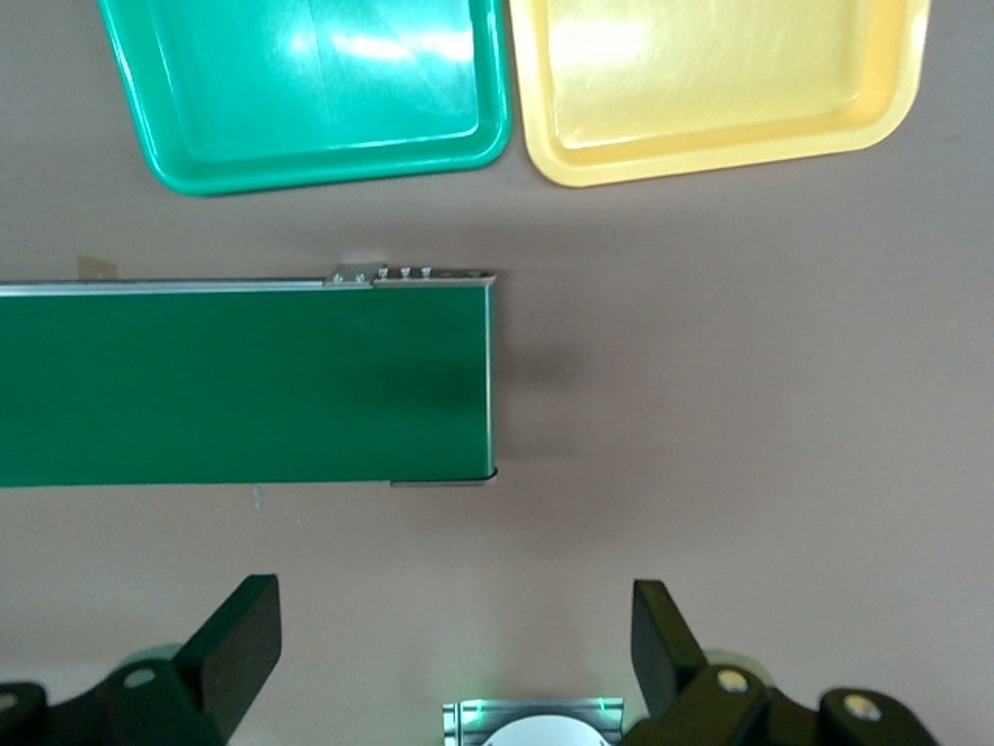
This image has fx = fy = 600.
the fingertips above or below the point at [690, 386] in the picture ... below
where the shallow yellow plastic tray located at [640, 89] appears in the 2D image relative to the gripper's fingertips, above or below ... above
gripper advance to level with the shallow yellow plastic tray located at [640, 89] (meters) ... 0.282
